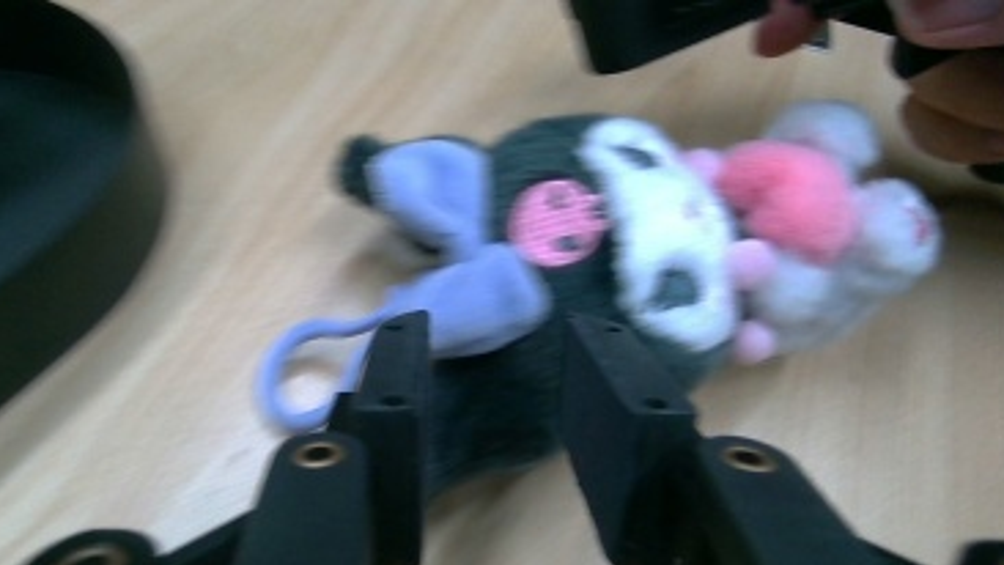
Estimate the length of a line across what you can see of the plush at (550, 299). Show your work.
Real span ≈ 13.8 cm
Endpoints: (306, 323), (932, 263)
Span in pixels = √((932 − 306)² + (323 − 263)²) = 629 px
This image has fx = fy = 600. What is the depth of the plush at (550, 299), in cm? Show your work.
Depth = focal length × real span / span in pixels = 600 × 13.8 / 629 = 13.2 cm
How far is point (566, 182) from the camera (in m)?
0.12
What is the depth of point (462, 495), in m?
0.13
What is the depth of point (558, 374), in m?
0.10
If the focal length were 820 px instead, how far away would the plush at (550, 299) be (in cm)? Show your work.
Depth = focal length × real span / span in pixels = 820 × 13.8 / 629 = 18.0 cm
